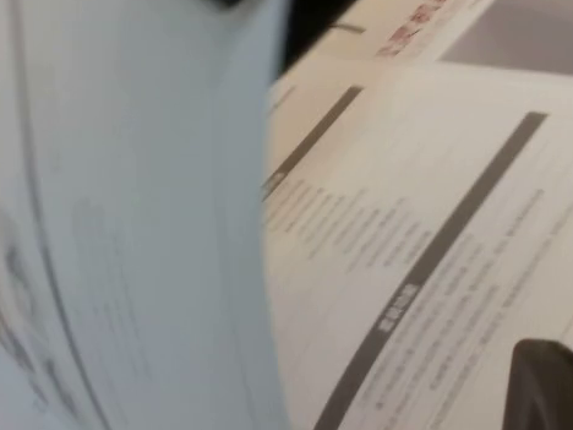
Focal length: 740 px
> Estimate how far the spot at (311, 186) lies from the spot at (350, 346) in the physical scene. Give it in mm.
The distance is about 82 millimeters.
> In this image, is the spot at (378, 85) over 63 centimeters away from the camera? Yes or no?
no
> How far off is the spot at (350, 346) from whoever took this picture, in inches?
9.8 inches or so.
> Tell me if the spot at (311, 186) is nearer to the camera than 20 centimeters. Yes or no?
no
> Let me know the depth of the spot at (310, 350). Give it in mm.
Roughly 257 millimeters.
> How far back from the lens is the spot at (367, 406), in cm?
I'd say 23.4 centimeters.
